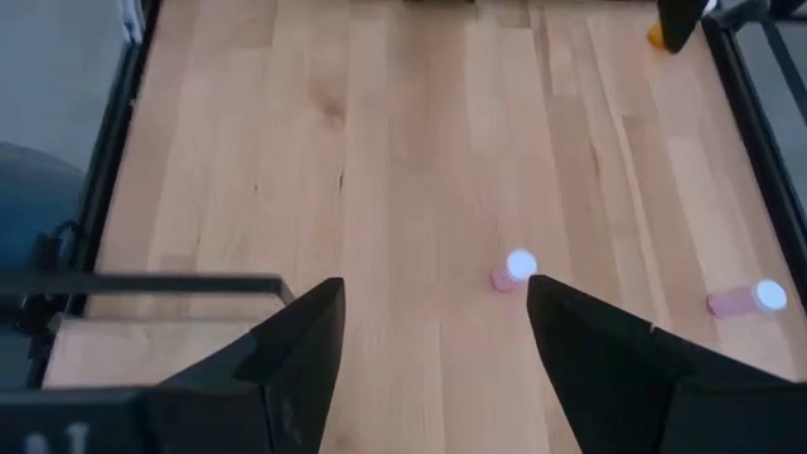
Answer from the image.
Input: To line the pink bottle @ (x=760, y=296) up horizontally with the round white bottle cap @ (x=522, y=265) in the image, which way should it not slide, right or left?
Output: right
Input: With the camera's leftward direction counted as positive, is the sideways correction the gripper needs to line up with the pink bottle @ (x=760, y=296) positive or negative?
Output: negative
